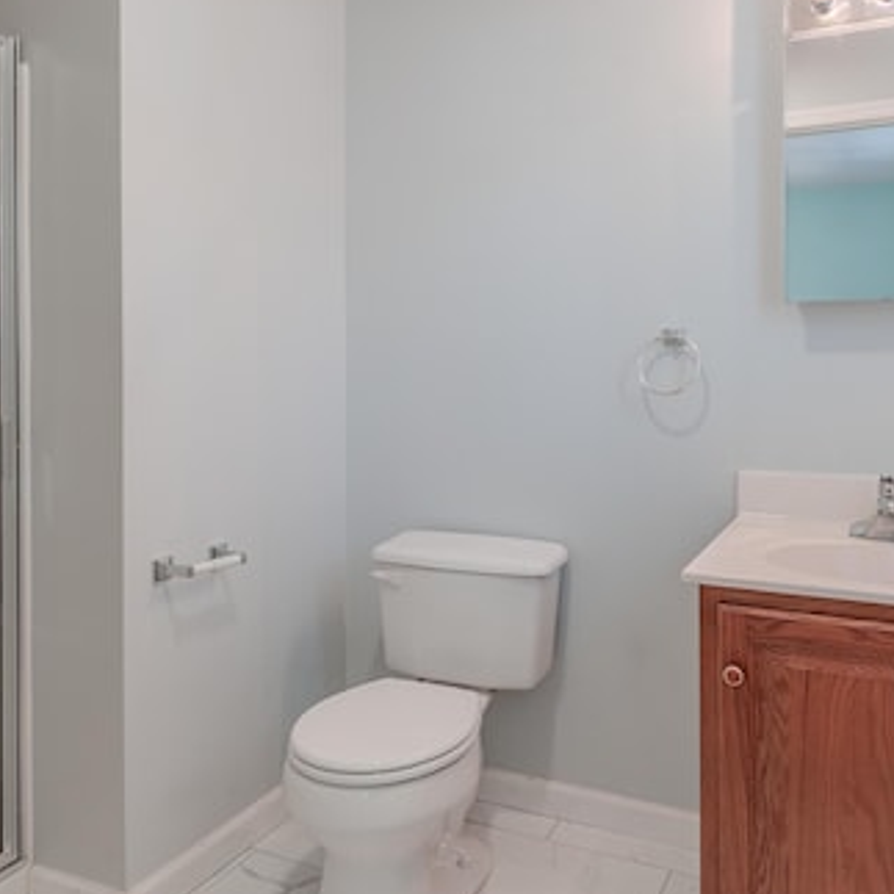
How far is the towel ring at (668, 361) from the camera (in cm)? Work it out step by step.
Edges: (668, 327), (668, 396)
Real size ≈ 16.6 cm
Size in pixels = 396 - 327 = 69 px
Focal length ≈ 830 px
Depth = focal length × real size / size in pixels = 830 × 16.6 / 69 = 199.7 cm
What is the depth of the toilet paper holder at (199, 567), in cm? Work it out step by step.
Edges: (151, 574), (244, 553)
Real size ≈ 21.0 cm
Size in pixels = √((244 - 151)² + (574 - 553)²) = 95 px
Depth = focal length × real size / size in pixels = 830 × 21.0 / 95 = 183.5 cm
